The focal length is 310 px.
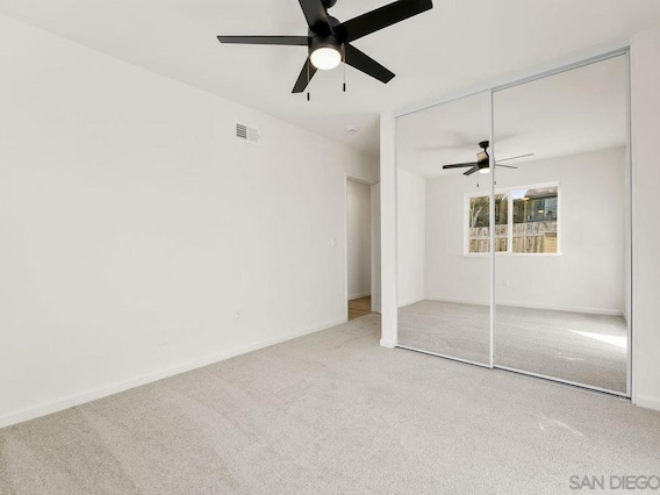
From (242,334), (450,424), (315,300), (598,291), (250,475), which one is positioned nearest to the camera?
(250,475)

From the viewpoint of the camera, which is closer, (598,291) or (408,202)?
(598,291)

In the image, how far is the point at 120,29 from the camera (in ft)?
7.30

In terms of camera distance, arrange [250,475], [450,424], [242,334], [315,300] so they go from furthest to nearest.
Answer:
[315,300], [242,334], [450,424], [250,475]

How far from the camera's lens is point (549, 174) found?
291 cm

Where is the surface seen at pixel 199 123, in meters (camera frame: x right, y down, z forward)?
(-1.26, -1.19, 3.05)

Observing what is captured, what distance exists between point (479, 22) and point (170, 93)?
2.57m

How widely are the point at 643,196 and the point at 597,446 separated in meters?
1.68

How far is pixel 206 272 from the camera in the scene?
3.12 m

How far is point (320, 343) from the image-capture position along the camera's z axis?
369 cm

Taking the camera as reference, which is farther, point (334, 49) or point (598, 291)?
point (598, 291)

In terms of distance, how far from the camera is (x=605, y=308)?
266 centimetres

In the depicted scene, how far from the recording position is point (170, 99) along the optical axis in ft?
9.37

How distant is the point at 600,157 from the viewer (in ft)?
8.50

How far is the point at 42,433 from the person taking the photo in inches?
77.7

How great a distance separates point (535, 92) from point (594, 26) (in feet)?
2.19

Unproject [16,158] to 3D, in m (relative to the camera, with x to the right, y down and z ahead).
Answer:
(-2.08, -0.59, 2.13)

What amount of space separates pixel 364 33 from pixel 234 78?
5.19 ft

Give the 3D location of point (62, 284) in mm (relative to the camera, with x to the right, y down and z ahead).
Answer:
(-1924, 264, 2296)

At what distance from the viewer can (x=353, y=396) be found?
2.36m

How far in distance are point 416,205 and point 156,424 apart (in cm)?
311

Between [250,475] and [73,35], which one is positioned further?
[73,35]

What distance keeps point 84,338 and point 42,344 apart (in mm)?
230
